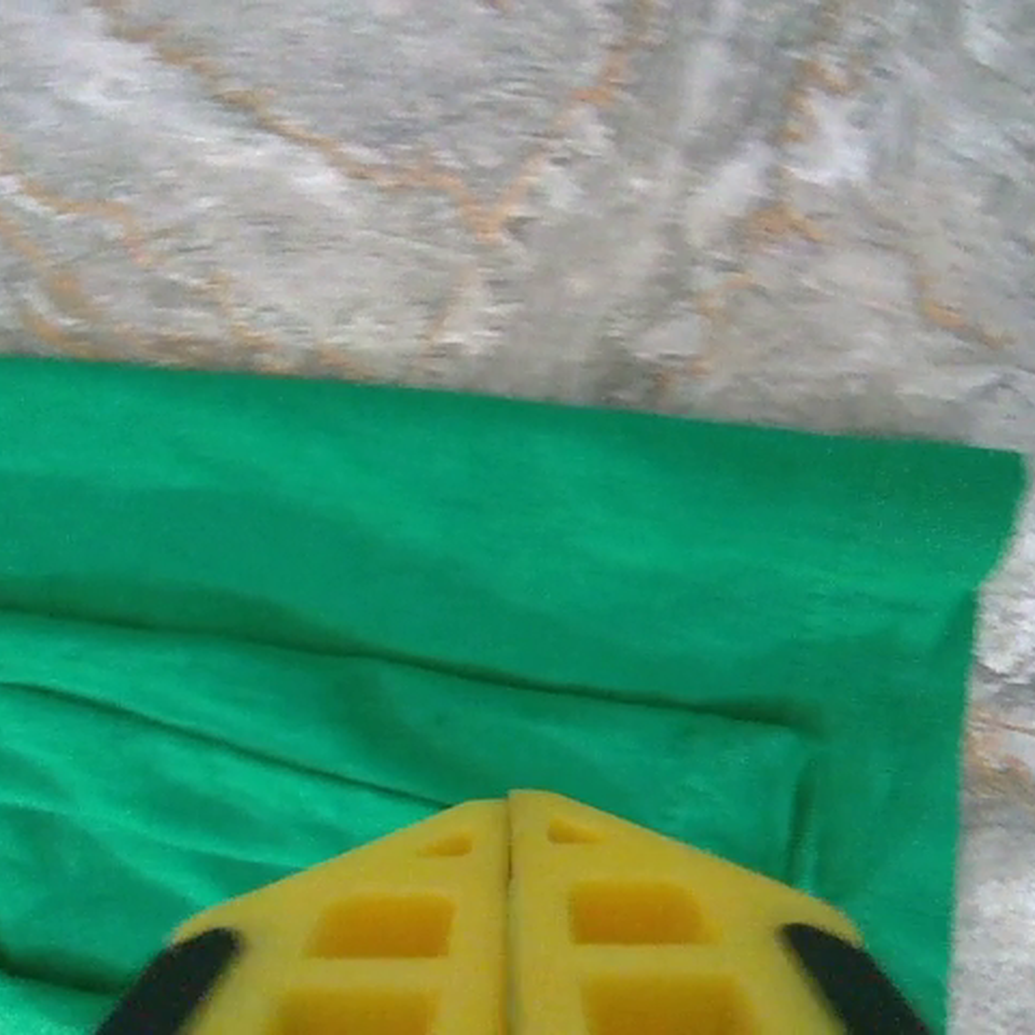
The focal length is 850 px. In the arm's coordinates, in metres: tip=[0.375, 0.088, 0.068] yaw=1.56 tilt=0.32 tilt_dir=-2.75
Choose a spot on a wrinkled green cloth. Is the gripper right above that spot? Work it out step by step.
Wrinkled green cloth: pixel (164, 635)
Going straight down, the gripper lands at: (545, 690)
Offset right in the picture ≈ -0.065 m
Offset up in the picture ≈ 0.009 m
Picture right, in the arm's axes = (cos(yaw), sin(yaw)) = (cos(1.56), sin(1.56)) = (0.011, 1.000)
Picture up, in the arm's axes = (-sin(yaw), cos(yaw)) = (-1.000, 0.011)
Move = offset right * picture right + offset up * picture up = -0.065 * (0.011, 1.000) + 0.009 * (-1.000, 0.011) = (-0.010, -0.065) m
New position = tip + move = (0.375, 0.088) + (-0.010, -0.065) = (0.365, 0.023) m
Length of the move = sqrt((-0.010)^2 + (-0.065)^2) = 0.066 m
Lined up (within 0.02 m)? 0.066 >= 0.02, so no
